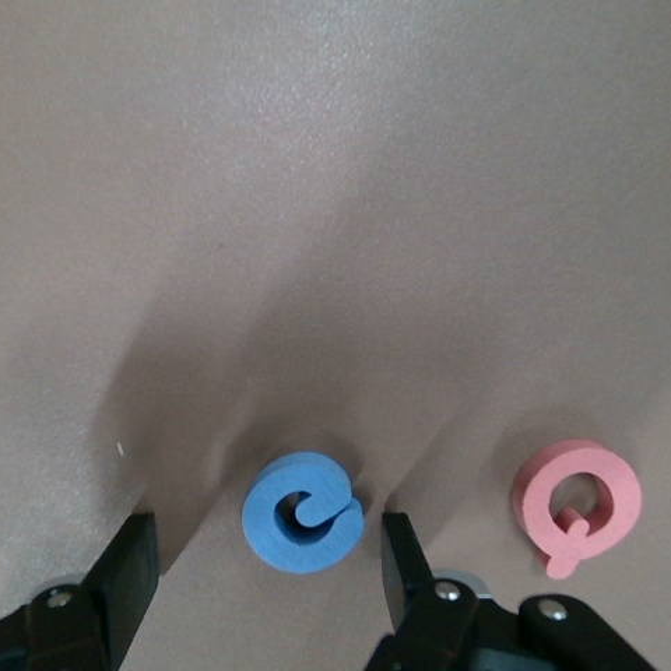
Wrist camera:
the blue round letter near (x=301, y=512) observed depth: 145 millimetres
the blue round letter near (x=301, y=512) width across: 32 millimetres
